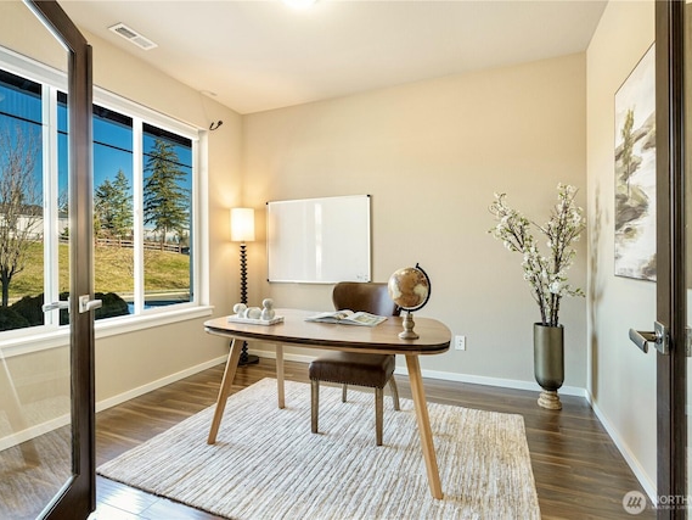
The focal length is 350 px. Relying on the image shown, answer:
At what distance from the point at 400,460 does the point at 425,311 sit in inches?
62.2

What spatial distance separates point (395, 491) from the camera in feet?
5.48

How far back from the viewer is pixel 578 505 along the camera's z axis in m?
1.58

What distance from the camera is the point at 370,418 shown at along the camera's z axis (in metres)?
2.44

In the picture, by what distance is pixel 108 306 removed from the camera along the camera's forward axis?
9.35ft

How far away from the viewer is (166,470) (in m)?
1.84

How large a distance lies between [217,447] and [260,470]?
0.39 m

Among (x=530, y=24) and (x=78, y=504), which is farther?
(x=530, y=24)

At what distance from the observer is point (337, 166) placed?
366 centimetres

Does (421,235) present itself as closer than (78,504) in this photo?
No

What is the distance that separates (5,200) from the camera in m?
1.28

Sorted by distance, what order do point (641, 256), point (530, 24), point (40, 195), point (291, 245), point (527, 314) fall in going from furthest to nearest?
point (291, 245) > point (527, 314) > point (530, 24) > point (641, 256) > point (40, 195)

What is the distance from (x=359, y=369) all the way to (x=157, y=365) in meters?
2.07

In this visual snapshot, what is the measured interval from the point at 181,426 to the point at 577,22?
3.90m

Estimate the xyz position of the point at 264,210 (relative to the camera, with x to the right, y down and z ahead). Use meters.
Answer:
(-0.94, -0.58, 4.01)

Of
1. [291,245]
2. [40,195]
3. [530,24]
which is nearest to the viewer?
[40,195]

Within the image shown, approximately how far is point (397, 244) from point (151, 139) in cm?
251

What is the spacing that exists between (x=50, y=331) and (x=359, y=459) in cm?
163

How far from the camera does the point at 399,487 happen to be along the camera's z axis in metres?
1.70

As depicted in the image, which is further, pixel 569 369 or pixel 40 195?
pixel 569 369

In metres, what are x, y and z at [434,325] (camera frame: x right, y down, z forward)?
(0.50, 0.37, 1.94)

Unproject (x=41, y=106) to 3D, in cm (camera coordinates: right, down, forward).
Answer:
(-134, -67, 152)

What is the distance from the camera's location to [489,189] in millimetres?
3086
